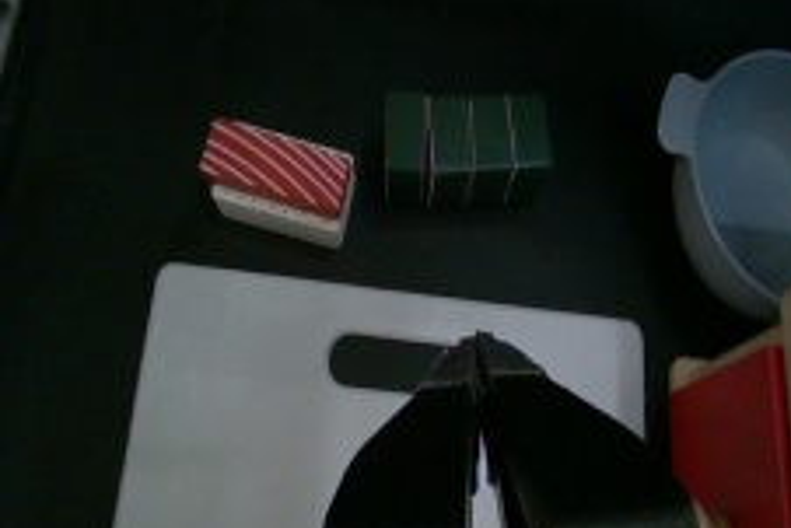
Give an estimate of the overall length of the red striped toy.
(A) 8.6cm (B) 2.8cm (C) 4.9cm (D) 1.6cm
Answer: (A) 8.6cm
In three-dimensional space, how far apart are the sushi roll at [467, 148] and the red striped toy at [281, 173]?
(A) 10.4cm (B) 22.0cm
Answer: (A) 10.4cm
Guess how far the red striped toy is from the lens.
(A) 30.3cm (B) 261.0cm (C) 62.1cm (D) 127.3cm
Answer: (A) 30.3cm
